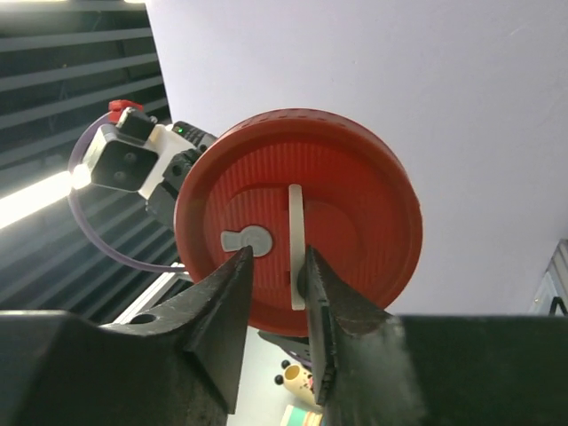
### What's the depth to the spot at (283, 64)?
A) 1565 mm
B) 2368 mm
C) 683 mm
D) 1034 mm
C

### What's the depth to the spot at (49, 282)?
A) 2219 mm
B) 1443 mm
A

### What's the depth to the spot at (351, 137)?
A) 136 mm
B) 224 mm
A

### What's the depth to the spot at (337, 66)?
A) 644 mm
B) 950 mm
A

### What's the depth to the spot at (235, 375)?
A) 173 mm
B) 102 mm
B

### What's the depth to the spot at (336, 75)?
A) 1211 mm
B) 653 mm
B

